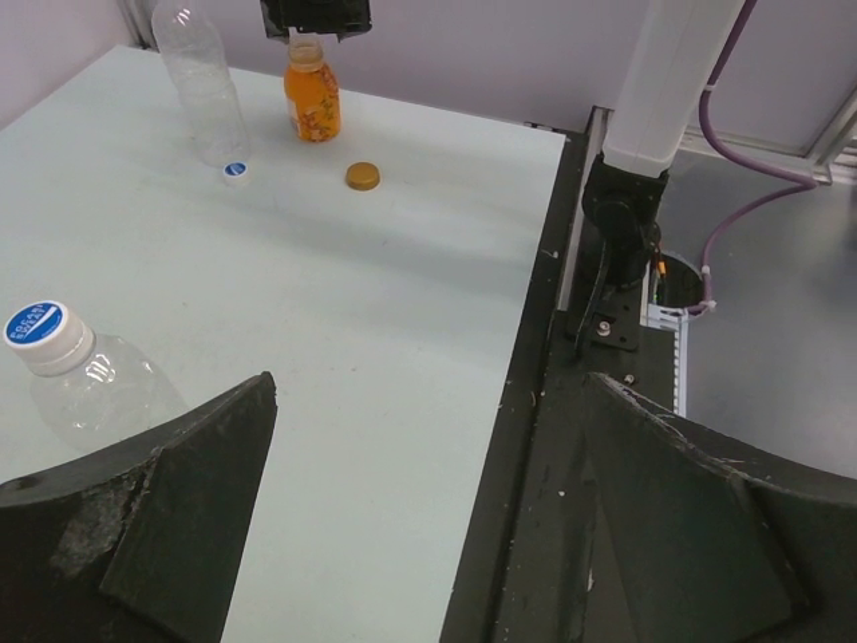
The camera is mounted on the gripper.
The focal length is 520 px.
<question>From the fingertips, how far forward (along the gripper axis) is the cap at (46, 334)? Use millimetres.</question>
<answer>71 mm</answer>
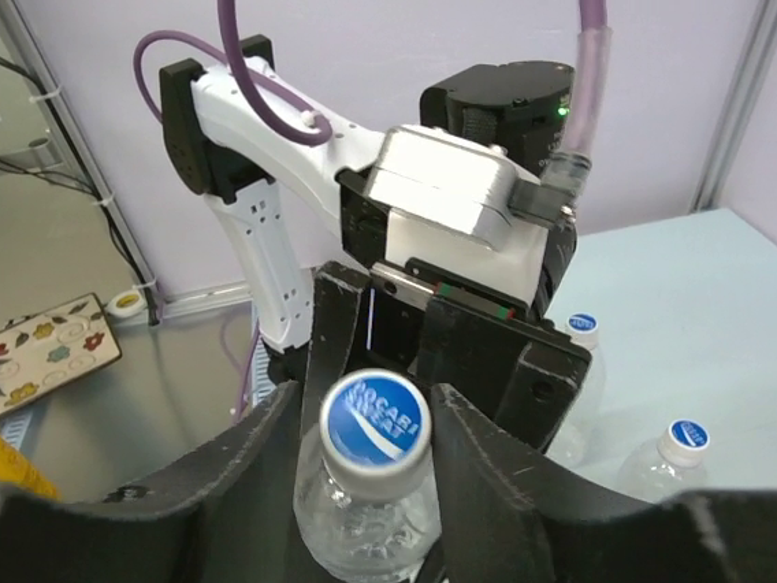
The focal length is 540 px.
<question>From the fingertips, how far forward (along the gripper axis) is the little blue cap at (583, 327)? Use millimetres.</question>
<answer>233 mm</answer>
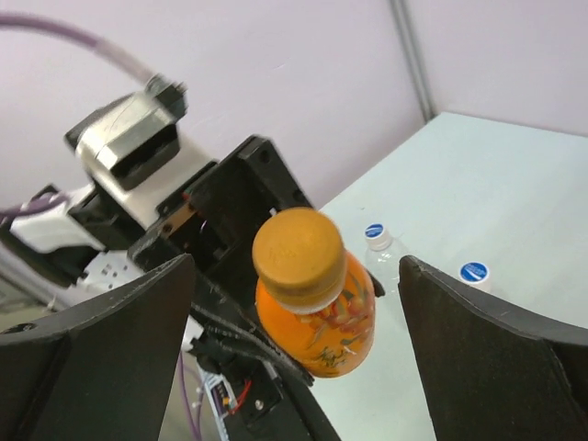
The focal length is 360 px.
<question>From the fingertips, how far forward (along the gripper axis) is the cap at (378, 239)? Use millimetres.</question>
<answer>187 mm</answer>
